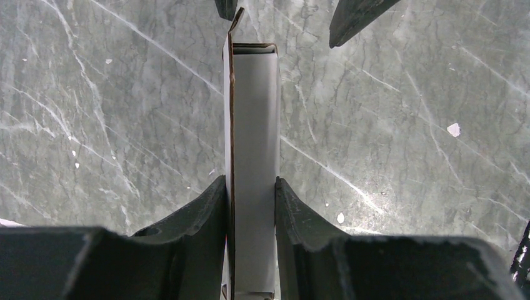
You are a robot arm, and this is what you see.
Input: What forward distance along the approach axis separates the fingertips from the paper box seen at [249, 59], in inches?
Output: 1.2 in
